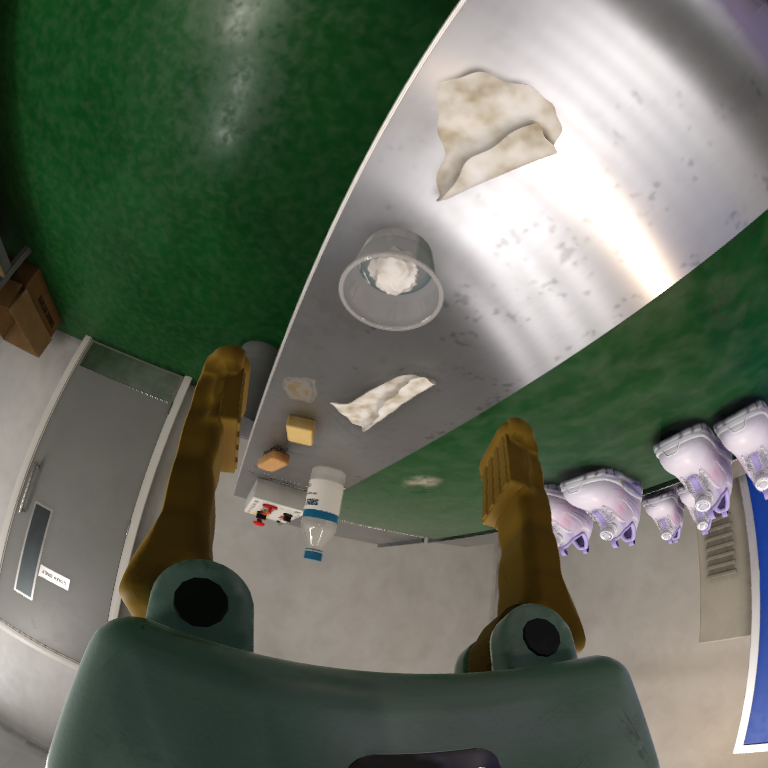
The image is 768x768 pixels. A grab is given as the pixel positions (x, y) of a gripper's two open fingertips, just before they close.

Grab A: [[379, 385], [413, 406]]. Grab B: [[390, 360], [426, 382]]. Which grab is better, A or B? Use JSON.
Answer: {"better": "A", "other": "finger_hits_object"}

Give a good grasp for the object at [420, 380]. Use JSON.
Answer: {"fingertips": [[380, 391], [409, 403]]}

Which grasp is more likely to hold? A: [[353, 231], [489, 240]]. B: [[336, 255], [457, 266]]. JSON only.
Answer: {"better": "B", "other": "slips"}

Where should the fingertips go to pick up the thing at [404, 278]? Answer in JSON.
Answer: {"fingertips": [[335, 250], [456, 270]]}

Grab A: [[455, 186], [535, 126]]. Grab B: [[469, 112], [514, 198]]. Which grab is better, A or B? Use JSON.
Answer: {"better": "B", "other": "too_narrow"}

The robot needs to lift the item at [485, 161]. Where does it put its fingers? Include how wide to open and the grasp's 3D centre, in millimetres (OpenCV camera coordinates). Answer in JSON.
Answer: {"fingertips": [[474, 128], [506, 187]], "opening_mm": 43, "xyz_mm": [63, -131, 171]}

